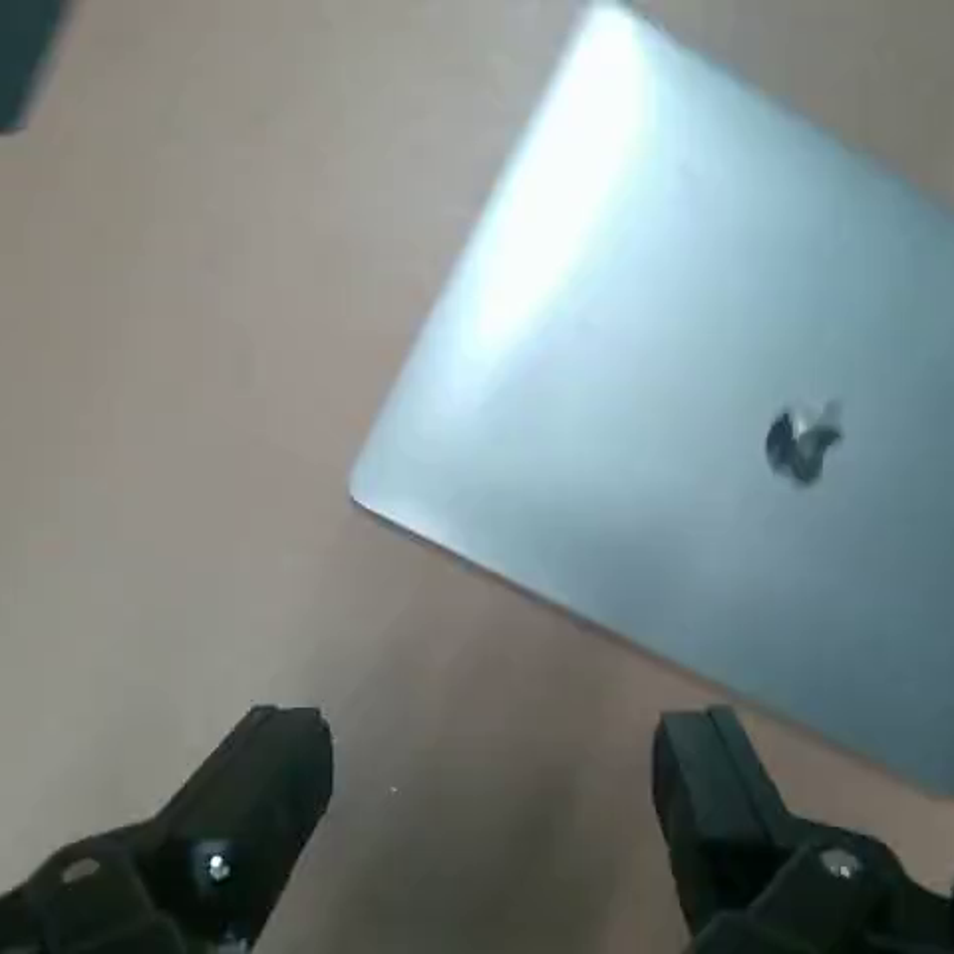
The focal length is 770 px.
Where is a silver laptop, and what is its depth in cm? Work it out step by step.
Position in the image: (728, 396)
Edge pixels: (664, 655), (907, 186)
Size in the image = √((907 - 664)² + (655 - 186)²) = 528 px
Real size ≈ 21.7 cm
Depth = focal length × real size / size in the image = 770 × 21.7 / 528 = 31.6 cm
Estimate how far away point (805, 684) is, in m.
0.331
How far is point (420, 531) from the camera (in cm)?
31.4
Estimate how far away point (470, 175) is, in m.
0.304
